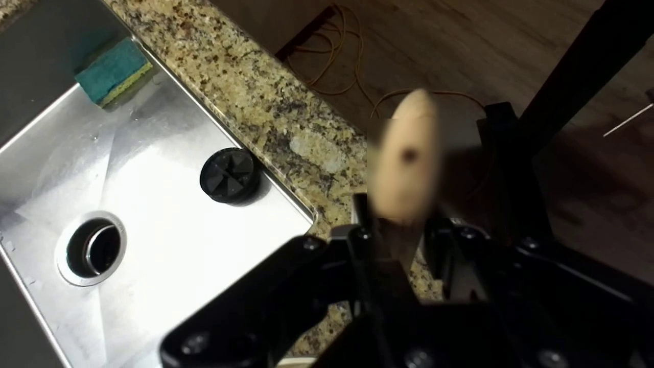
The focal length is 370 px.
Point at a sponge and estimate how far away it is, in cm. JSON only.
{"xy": [121, 65], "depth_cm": 62.1}
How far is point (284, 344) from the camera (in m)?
0.112
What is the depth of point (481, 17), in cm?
132.4
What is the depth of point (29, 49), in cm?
55.8
